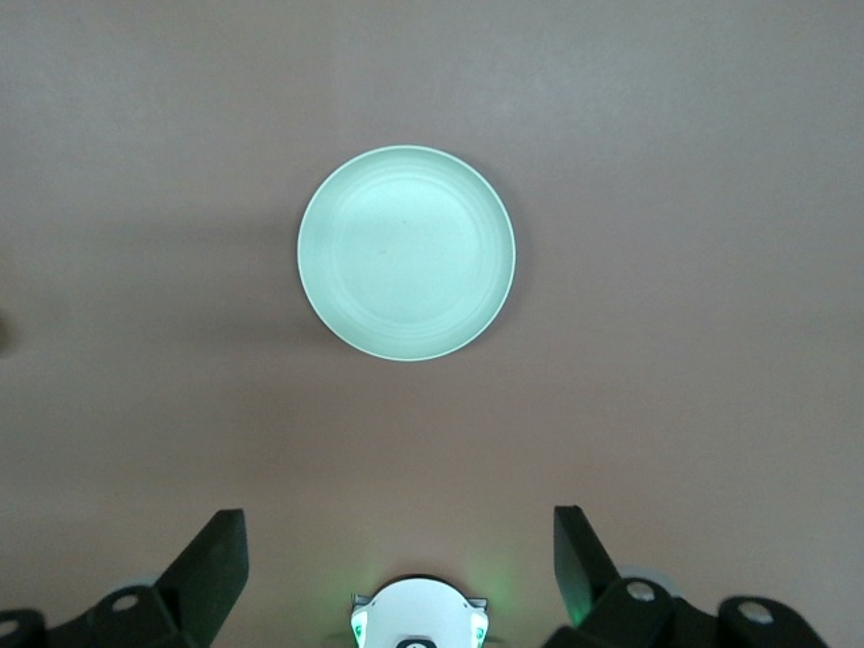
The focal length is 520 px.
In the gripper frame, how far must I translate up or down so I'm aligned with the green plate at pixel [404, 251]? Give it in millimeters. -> Move 92 mm up.
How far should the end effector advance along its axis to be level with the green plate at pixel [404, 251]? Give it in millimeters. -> Still 406 mm.
